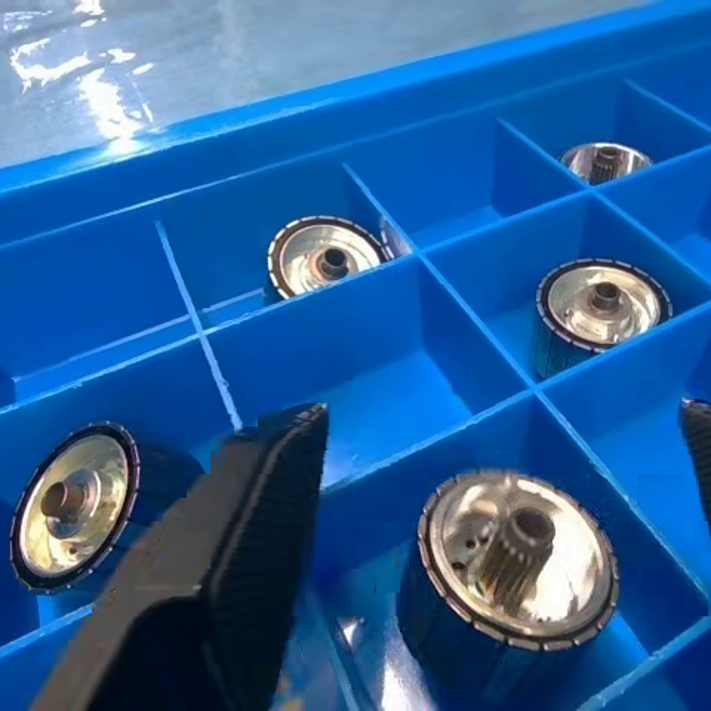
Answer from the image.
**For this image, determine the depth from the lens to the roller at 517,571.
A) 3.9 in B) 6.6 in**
A

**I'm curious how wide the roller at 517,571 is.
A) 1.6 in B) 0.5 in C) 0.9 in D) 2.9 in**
A

